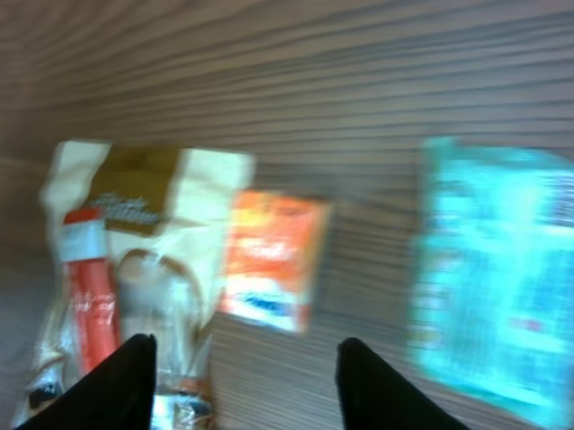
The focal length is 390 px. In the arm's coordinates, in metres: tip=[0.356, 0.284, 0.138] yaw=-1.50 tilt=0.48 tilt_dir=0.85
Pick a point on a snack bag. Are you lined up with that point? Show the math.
Snack bag: at (520, 204)
Where the gripper would land: (334, 251)
Gap right in the image ≈ 0.087 m
Gap up in the image ≈ 0.032 m
Image right, in the arm's axes = (cos(yaw), sin(yaw)) = (cos(-1.50), sin(-1.50)) = (0.071, -0.997)
Image up, in the arm's axes = (-sin(yaw), cos(yaw)) = (0.997, 0.071)
Move = gap right * image right + gap up * image up = 0.087 * (0.071, -0.997) + 0.032 * (0.997, 0.071) = (0.038, -0.084) m
Target = tip + move = (0.356, 0.284) + (0.038, -0.084) = (0.394, 0.200) m
Length of the move = sqrt(0.038^2 + (-0.084)^2) = 0.092 m
Lined up (within 0.02 m)? 0.092 >= 0.02, so no
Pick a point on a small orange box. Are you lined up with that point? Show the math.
Small orange box: at (275, 240)
Where the gripper would land: (334, 251)
Gap right in the image ≈ -0.028 m
Gap up in the image ≈ 0.009 m
Image right, in the arm's axes = (cos(yaw), sin(yaw)) = (cos(-1.50), sin(-1.50)) = (0.071, -0.997)
Image up, in the arm's axes = (-sin(yaw), cos(yaw)) = (0.997, 0.071)
Move = gap right * image right + gap up * image up = -0.028 * (0.071, -0.997) + 0.009 * (0.997, 0.071) = (0.007, 0.029) m
Target = tip + move = (0.356, 0.284) + (0.007, 0.029) = (0.363, 0.313) m
Length of the move = sqrt(0.007^2 + 0.029^2) = 0.030 m
Lined up (within 0.02 m)? 0.030 >= 0.02, so no
